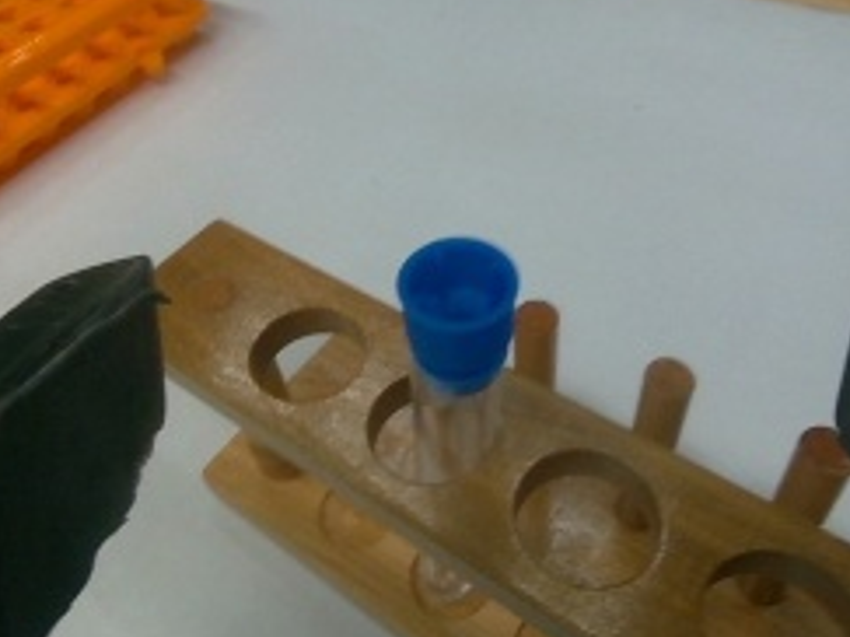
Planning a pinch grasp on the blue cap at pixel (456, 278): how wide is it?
1.4 centimeters

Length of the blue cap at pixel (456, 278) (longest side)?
2.2 centimeters

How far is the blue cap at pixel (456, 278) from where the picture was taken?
10.7 centimeters

